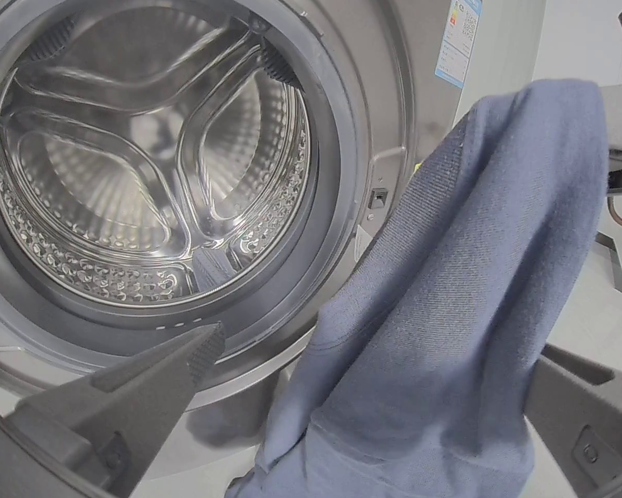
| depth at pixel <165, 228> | 46.4 centimeters |
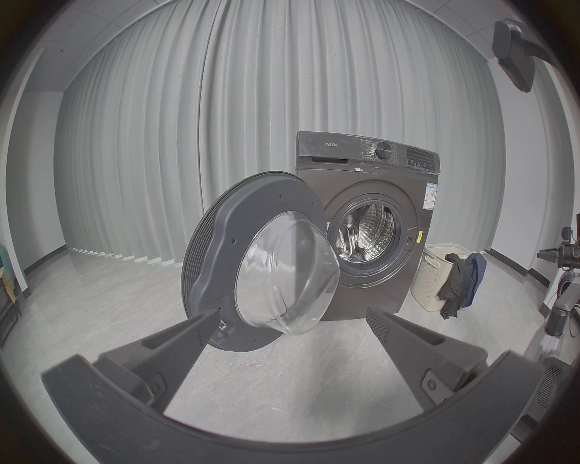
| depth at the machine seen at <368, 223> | 82.3 centimeters |
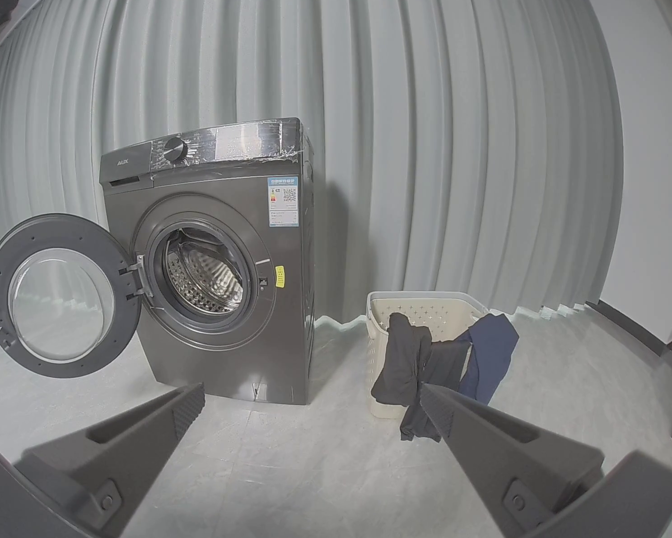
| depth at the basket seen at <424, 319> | 83.0 centimeters |
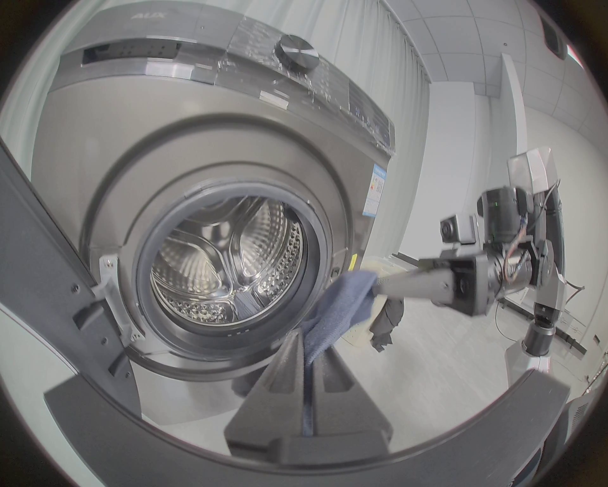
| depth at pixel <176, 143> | 12.3 centimeters |
